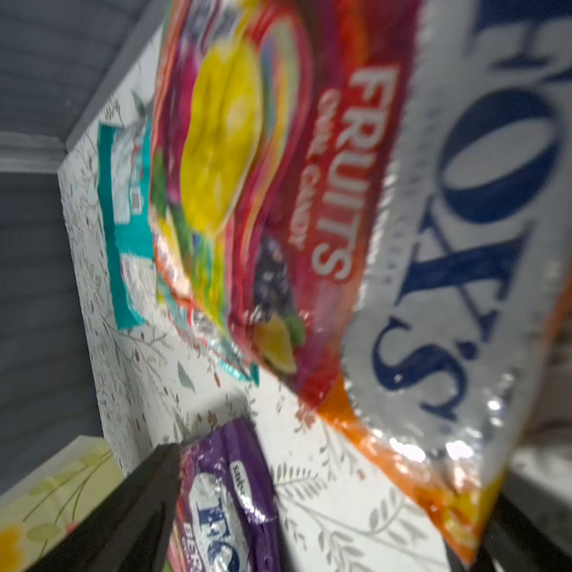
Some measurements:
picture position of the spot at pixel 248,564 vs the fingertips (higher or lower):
lower
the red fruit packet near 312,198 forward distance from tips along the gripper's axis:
0.5 inches
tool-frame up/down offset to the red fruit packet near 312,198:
up: 2.7 inches
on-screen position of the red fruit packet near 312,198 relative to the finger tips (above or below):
above
